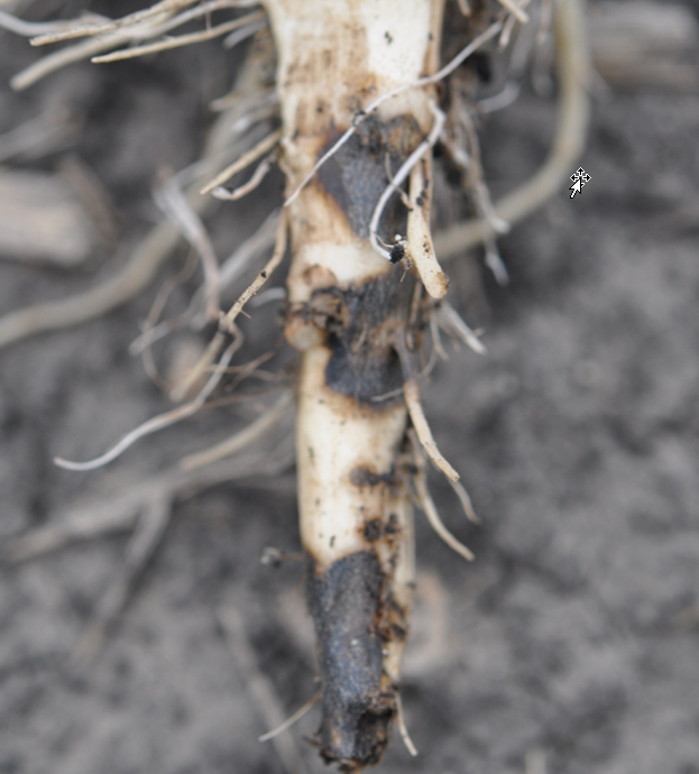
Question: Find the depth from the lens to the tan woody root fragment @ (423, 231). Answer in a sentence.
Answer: In this image, the depth of the tan woody root fragment @ (423, 231) is roughly 8.2 cm.

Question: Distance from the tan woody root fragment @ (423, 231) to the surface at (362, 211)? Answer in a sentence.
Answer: Taking depth into account, the surface at (362, 211) and the tan woody root fragment @ (423, 231) are 0.8 cm apart.

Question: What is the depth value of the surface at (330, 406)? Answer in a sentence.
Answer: The surface at (330, 406) has a depth from the camera of 8.9 cm.

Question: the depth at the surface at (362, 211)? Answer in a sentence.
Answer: Looking through the camera, the surface at (362, 211) is about 8.7 cm away.

